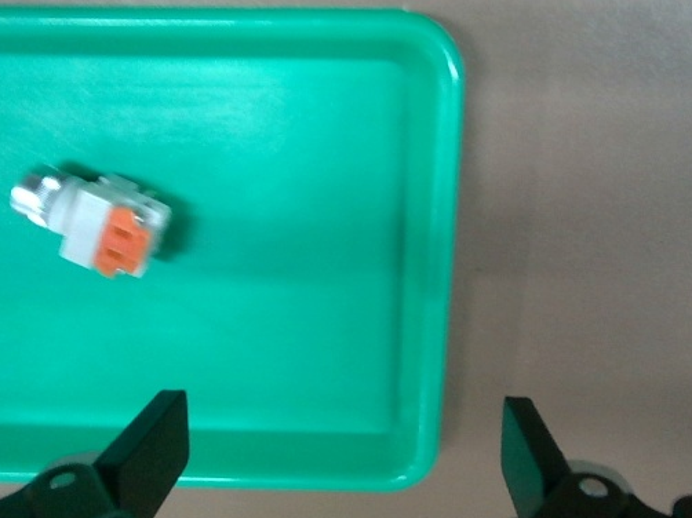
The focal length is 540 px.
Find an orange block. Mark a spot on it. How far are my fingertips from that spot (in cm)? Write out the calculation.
Where the fingertips would meet: pixel (345, 426), depth ≈ 16.4 cm
Orange block: pixel (93, 219), depth ≈ 23.7 cm
Forward = object depth - fingertip depth = 23.7 - 16.4 = 7.3 cm
Right of the fingertips ≈ -11.8 cm
Down from the fingertips ≈ -6.5 cm
Distance = √(forward² + right² + down²) = √(7.3² + (-11.8)² + (-6.5)²) = 15.3 cm
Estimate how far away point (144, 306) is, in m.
0.286
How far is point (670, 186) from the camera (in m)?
0.263
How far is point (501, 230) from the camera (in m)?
0.271
